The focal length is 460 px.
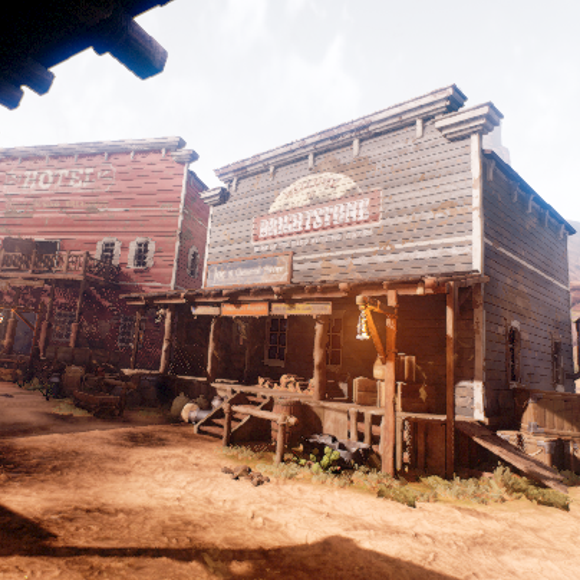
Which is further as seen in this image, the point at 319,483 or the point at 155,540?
the point at 319,483

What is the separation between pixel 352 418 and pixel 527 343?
591 centimetres

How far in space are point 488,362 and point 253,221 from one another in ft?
28.5

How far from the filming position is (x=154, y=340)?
2220 centimetres

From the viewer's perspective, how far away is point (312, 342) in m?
13.8

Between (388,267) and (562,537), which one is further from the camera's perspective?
(388,267)

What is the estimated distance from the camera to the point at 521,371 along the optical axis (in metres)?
12.7

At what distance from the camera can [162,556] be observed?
4447mm

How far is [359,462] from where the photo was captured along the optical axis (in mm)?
8802

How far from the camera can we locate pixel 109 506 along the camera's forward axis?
221 inches

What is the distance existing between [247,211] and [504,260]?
8.33 m

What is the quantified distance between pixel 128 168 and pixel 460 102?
17.8 m

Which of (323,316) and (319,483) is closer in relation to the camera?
(319,483)

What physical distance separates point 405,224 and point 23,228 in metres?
22.1

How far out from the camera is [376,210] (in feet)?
42.6

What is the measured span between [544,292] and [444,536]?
1085 centimetres

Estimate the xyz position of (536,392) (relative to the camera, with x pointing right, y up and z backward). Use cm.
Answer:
(499, -207, -1032)

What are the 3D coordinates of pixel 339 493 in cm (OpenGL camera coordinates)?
(71, -309, -738)

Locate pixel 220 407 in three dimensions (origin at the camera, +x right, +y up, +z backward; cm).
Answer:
(-179, -290, -1155)

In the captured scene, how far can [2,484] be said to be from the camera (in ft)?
19.2

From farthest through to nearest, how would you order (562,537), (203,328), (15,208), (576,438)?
(15,208), (203,328), (576,438), (562,537)

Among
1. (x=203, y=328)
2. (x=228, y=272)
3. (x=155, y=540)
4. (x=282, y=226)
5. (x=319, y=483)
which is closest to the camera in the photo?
(x=155, y=540)

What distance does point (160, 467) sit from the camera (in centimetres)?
765
